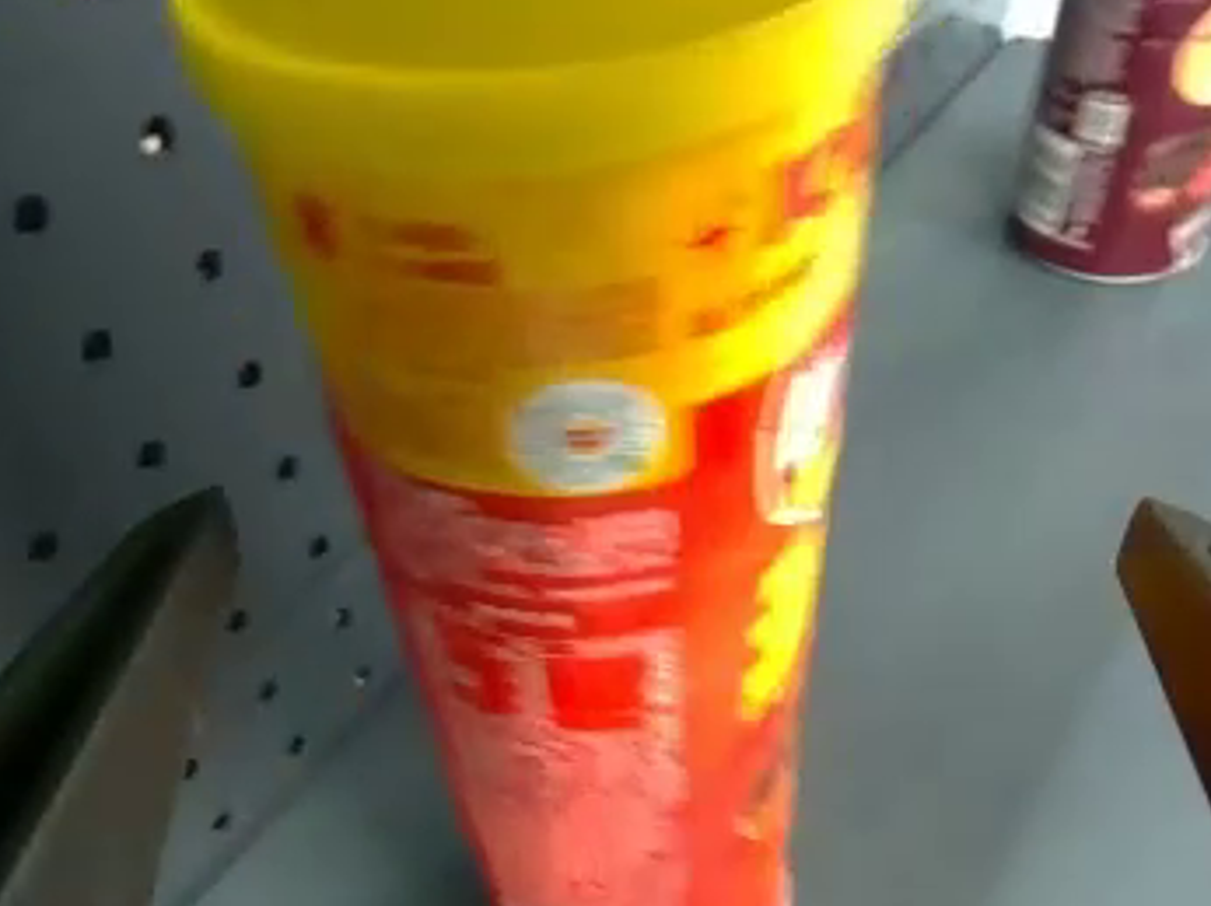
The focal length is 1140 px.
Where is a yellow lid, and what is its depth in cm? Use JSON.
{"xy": [397, 54], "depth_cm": 9.6}
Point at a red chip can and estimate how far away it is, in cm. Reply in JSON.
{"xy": [1167, 5], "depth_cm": 31.4}
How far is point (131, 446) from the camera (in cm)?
20.4
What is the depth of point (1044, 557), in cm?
31.2
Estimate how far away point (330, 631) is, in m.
0.27
